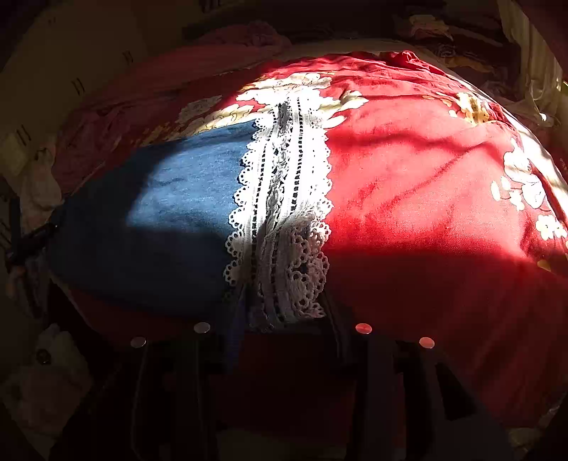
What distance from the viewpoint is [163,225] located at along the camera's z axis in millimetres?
167

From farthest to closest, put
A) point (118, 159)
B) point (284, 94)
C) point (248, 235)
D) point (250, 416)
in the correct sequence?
point (118, 159) > point (284, 94) > point (248, 235) > point (250, 416)

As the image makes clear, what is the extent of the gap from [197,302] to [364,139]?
18.4cm

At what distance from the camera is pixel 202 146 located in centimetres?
21.1

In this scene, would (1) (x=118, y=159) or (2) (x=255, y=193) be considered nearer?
(2) (x=255, y=193)

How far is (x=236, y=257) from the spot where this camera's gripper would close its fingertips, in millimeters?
36

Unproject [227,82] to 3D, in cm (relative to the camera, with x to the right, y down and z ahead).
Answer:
(-16.1, -44.5, 51.8)

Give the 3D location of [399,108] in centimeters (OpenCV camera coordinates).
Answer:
(13.0, -13.7, 18.6)

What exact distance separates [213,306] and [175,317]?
36mm

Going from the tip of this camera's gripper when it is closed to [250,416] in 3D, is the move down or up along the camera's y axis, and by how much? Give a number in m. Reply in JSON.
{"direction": "down", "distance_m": 0.059}

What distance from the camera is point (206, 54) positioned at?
0.634 metres

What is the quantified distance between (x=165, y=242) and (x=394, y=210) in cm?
16.7

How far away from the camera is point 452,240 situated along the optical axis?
0.325 ft

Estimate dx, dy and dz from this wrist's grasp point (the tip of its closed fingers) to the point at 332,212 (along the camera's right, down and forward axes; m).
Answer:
(0.031, -0.049, 0.007)

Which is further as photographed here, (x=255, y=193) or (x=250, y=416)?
(x=255, y=193)

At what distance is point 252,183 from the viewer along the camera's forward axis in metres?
0.157

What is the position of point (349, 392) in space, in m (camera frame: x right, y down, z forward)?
(0.032, 0.075, 0.079)

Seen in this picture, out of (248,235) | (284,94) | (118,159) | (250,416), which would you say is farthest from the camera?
(118,159)

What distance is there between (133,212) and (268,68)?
1.864ft

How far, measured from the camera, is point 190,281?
131 mm

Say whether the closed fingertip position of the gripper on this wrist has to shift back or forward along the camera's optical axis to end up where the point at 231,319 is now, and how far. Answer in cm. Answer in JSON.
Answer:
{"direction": "back", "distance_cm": 4.6}

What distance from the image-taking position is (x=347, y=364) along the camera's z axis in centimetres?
6.2

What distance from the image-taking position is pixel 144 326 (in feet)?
0.419

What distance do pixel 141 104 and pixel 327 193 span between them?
0.843m

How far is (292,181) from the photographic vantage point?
0.459 feet

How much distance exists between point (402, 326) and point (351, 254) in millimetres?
49
